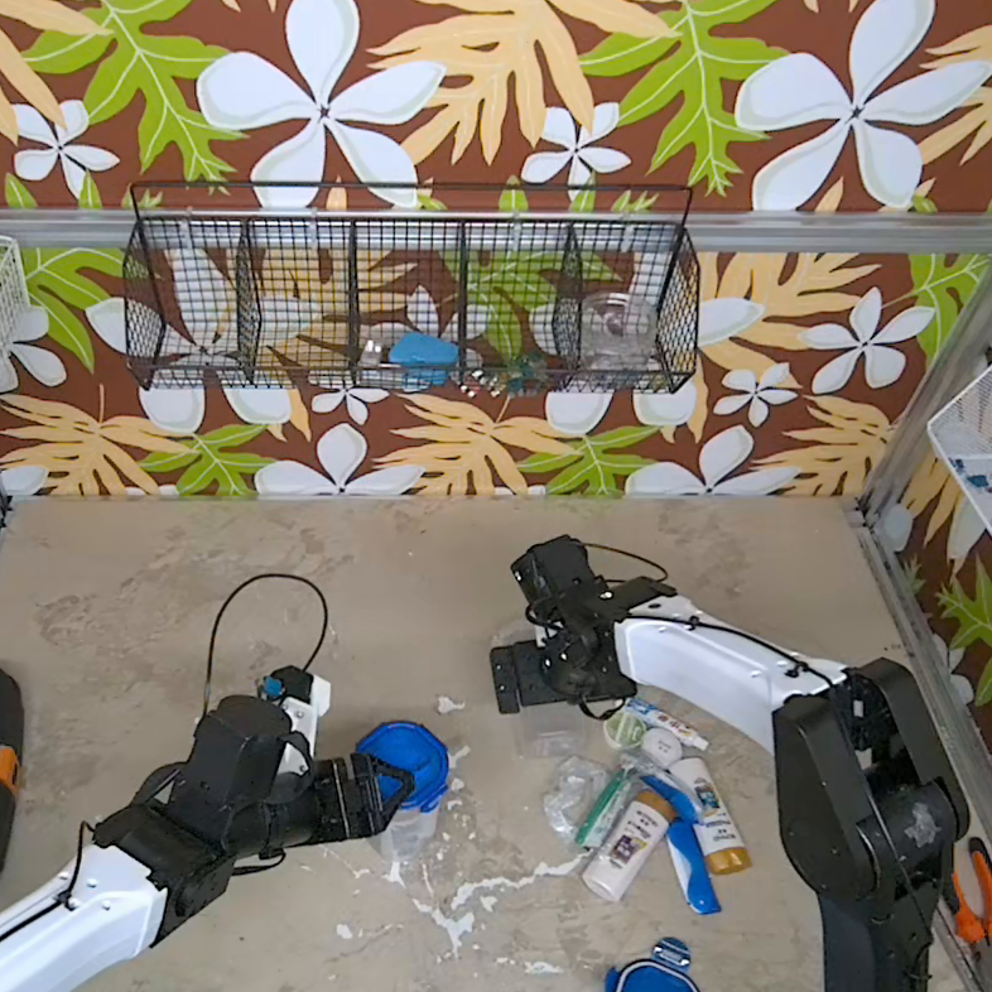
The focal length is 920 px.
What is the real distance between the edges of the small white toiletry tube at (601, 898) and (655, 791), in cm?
12.4
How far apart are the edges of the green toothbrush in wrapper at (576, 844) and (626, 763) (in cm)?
9.9
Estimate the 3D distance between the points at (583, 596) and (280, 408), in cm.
52.6
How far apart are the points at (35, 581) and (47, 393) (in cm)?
23.1
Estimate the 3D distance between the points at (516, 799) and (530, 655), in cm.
16.1
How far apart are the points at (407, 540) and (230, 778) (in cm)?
61.5
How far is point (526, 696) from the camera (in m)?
0.904
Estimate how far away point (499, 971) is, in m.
0.859
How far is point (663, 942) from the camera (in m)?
0.867
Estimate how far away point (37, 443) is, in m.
1.199
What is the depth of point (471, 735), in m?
1.010
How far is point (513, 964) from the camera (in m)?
0.859
